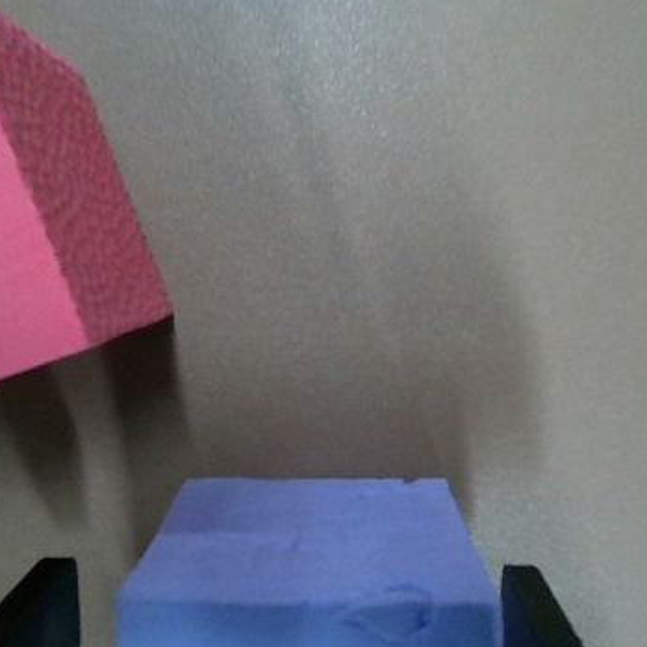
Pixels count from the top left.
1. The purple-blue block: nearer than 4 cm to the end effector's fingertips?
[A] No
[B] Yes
[A]
